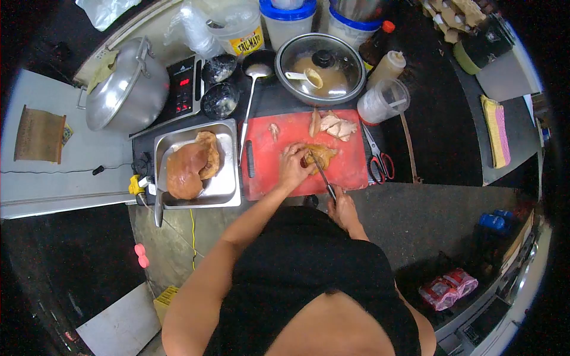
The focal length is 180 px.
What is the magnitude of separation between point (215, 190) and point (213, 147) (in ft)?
0.47

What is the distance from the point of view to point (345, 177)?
0.54 metres

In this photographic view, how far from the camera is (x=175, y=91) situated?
527 mm

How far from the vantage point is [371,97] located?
0.41m

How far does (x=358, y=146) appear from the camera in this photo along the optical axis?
0.54 meters

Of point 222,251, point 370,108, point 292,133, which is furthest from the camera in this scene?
point 292,133

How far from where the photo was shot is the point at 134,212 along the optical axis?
1.45m

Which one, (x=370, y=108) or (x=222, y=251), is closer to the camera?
(x=222, y=251)

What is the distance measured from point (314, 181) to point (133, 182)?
69.1 centimetres

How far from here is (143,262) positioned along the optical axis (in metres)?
1.43

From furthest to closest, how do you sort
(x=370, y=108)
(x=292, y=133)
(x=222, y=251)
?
(x=292, y=133) > (x=370, y=108) > (x=222, y=251)

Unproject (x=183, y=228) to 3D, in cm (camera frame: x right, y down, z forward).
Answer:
(-82.6, 39.0, 138.5)

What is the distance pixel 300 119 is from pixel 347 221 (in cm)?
33.6

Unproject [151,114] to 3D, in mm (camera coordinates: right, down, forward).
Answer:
(-452, -243, 494)

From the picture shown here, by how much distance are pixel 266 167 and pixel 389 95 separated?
1.524ft

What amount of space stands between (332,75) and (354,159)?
327 mm

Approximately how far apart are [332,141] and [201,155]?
1.321ft

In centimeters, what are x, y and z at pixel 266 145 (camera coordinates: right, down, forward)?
(-4.1, -11.7, 56.2)

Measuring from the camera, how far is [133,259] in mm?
1440

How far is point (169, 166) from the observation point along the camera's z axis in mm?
515

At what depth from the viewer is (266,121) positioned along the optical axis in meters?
0.56

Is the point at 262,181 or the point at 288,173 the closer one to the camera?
the point at 288,173

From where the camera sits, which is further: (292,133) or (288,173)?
(292,133)
